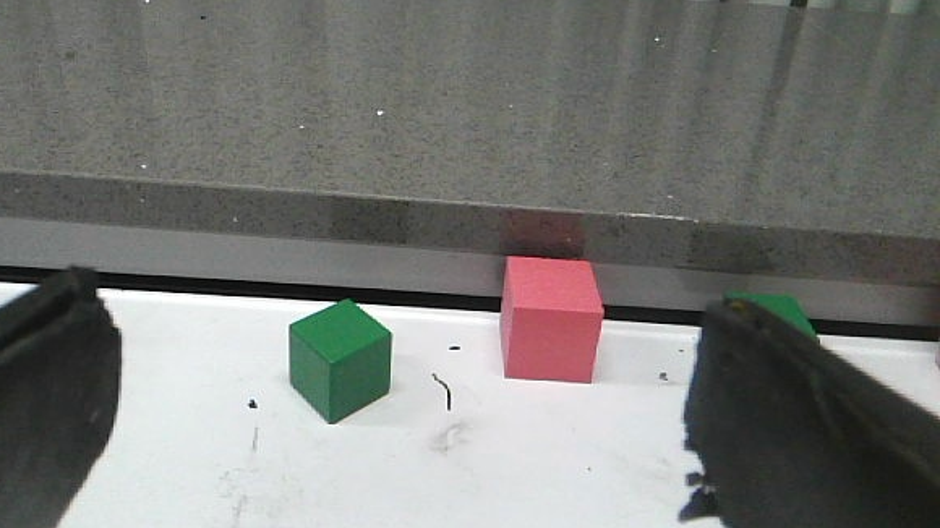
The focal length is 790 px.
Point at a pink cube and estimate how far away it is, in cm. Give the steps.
Position in the image: (553, 311)
Endpoints: (547, 380), (555, 260)
Size in pixels = sqrt((555 - 547)**2 + (380 - 260)**2) = 120 px
Real size ~ 8.1 cm
Depth = focal length * real size / size in pixels = 790 * 8.1 / 120 = 53.3 cm
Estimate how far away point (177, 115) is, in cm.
67.4
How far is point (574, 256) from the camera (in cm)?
58.5
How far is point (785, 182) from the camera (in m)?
0.62
